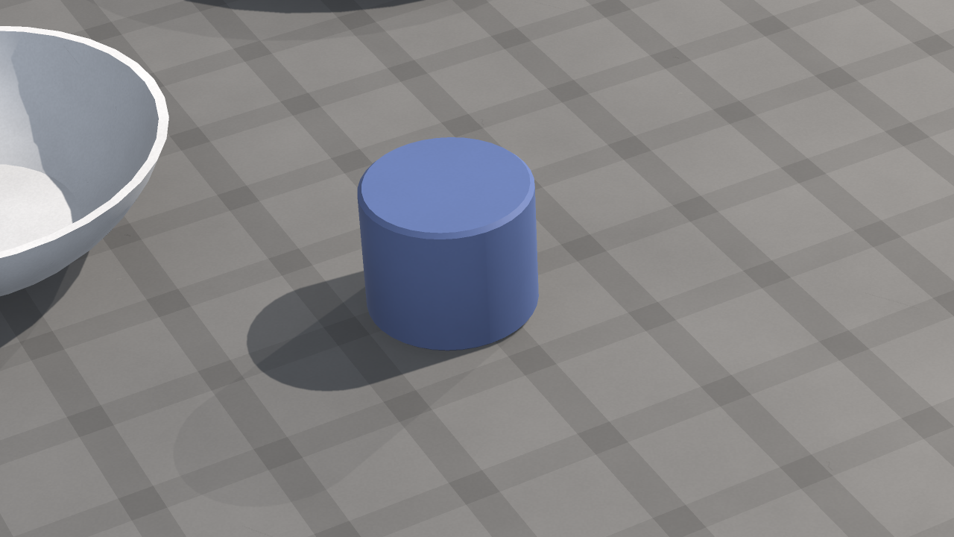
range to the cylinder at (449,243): 65.7 cm.
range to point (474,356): 67.8 cm.
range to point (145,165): 69.7 cm.
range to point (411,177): 67.9 cm.
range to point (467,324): 67.4 cm.
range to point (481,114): 77.8 cm.
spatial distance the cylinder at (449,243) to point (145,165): 9.8 cm.
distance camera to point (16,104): 76.3 cm.
